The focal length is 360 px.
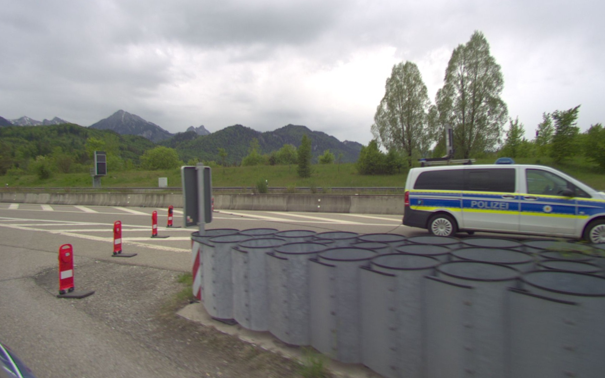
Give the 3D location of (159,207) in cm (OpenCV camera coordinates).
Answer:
(-908, 113, 2258)

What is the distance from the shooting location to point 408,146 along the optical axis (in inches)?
1732

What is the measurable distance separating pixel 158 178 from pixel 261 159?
59.8 ft

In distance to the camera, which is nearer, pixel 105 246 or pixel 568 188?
pixel 568 188

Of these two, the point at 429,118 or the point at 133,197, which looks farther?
the point at 429,118

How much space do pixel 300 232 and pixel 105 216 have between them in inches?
447

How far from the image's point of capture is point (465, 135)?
1468 inches

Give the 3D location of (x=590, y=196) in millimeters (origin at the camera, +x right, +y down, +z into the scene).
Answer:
(6135, 148, 7747)

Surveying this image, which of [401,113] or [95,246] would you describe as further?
[401,113]

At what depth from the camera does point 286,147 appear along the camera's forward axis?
5016 centimetres

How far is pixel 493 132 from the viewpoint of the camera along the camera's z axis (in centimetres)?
3814

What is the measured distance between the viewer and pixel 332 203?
17.8 meters

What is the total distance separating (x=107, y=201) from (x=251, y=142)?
43737 mm

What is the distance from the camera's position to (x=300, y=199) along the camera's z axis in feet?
60.8

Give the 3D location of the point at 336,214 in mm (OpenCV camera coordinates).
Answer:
(1653, 1211, 17451)

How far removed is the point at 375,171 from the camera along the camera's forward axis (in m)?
42.8

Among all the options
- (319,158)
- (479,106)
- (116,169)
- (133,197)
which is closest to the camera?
(133,197)

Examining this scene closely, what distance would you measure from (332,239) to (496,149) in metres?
35.1

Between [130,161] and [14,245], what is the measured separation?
208 ft

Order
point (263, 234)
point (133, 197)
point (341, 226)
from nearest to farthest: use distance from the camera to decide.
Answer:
point (263, 234)
point (341, 226)
point (133, 197)

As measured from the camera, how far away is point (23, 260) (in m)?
7.09

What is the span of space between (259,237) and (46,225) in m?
9.21

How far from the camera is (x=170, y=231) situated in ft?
36.5
